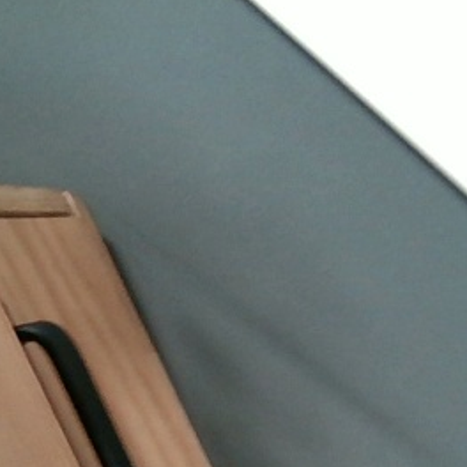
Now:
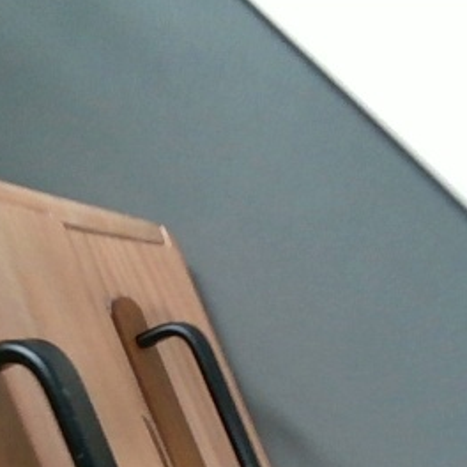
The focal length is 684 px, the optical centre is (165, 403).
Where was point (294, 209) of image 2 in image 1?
[215, 161]
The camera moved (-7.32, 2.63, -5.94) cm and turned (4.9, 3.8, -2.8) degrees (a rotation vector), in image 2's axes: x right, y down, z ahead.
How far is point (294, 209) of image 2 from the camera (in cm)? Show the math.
In image 1: (215, 161)
Lens distortion: small
Without the rotation = (215, 161) rotated by (-4.9, -3.8, 2.8) degrees = (179, 227)
Parallax in x = 179 - 294 = -115 px
Pixels from centre = 179 - 165 = 14 px
Depth = (focal length * move right - pixels from centre * move ahead) / parallax = (684 * (-7.32) - 14 * (-5.94)) / (-115) = (-5006.88 - (-83.16)) / (-115) = -4923.72 / (-115) = 42.8 cm
